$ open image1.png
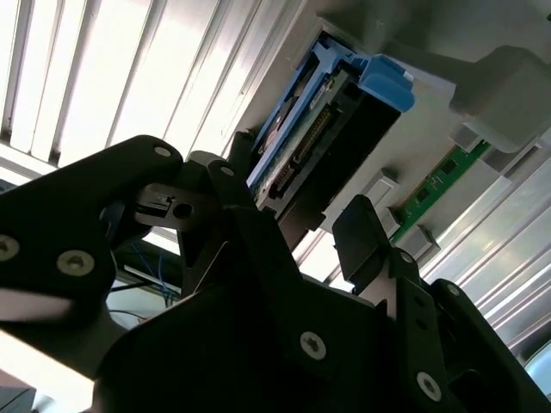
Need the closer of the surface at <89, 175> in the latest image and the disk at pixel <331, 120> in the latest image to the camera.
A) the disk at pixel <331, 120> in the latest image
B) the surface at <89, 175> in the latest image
B
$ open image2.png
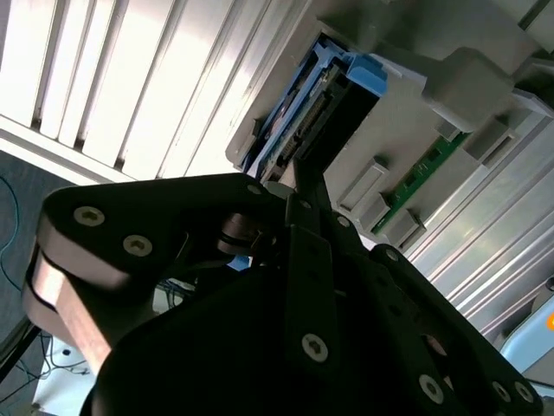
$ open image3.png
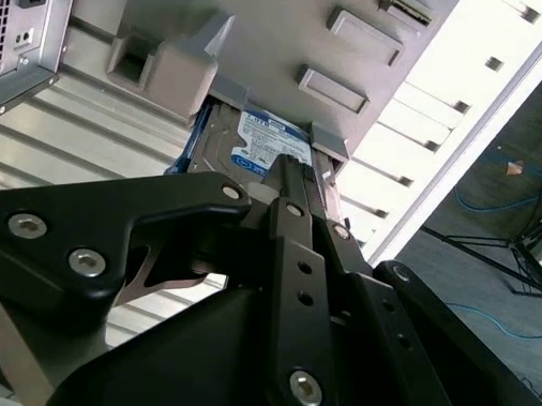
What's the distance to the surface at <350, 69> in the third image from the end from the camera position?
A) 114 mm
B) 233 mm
A
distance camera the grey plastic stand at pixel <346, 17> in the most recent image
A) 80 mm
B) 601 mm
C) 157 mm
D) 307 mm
D
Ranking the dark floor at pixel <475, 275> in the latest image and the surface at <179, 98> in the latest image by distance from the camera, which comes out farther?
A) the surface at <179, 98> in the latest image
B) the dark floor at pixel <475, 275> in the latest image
B
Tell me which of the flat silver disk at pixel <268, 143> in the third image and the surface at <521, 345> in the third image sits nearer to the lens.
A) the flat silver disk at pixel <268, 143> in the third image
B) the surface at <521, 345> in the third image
A
